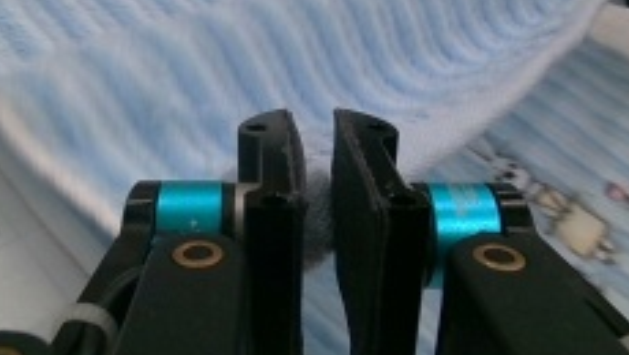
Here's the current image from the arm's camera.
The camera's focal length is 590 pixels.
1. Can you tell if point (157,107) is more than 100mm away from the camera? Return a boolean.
True
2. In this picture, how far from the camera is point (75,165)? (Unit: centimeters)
15.4
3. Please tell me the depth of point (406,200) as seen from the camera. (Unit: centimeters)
8.3
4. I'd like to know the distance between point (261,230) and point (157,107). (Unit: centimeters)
10.5
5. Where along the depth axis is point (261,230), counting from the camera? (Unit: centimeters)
8.0
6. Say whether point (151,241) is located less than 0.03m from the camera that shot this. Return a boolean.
False
